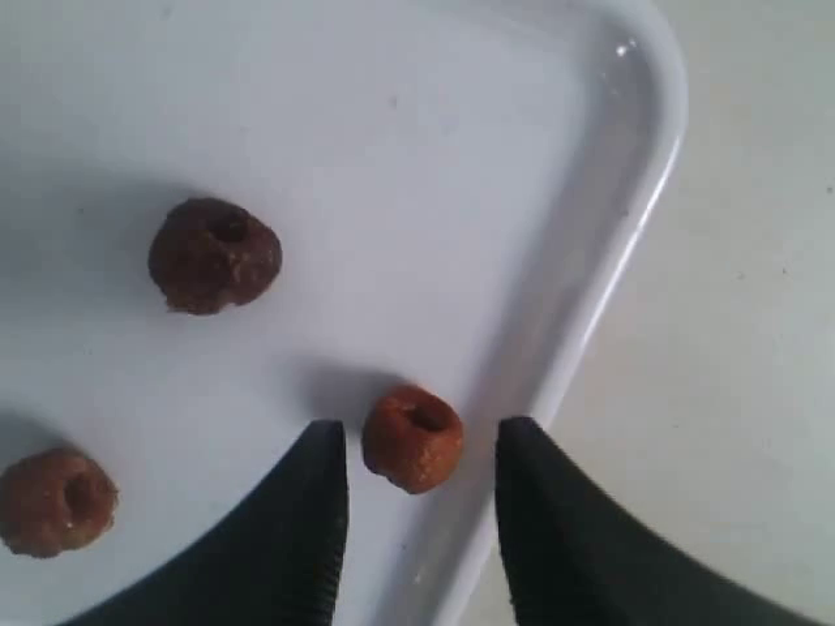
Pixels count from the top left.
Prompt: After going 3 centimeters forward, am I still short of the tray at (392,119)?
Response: Yes.

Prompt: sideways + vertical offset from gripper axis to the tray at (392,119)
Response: Left: 0.7 centimeters, up: 5.8 centimeters.

